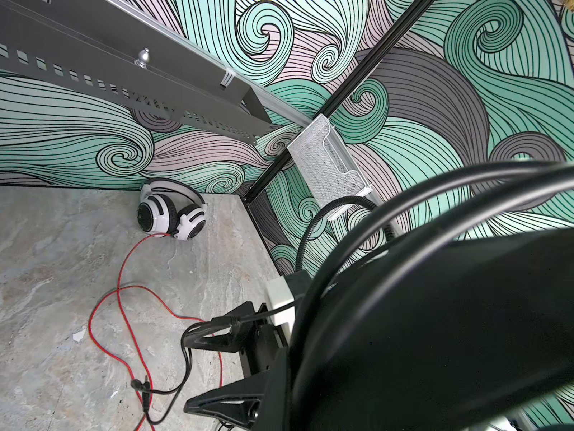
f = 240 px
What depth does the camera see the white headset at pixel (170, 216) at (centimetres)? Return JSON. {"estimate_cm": 58.8}
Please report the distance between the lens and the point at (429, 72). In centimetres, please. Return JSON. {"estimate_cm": 65.2}
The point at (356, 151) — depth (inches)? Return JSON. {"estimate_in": 30.7}
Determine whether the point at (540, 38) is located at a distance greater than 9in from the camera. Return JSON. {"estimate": true}
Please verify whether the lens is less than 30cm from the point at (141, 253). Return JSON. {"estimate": false}
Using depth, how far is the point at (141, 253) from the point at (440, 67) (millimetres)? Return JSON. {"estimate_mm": 878}
